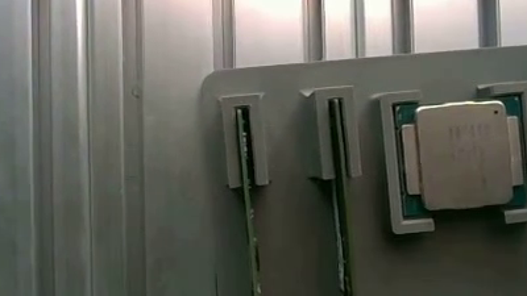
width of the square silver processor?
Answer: Approximately 39 mm.
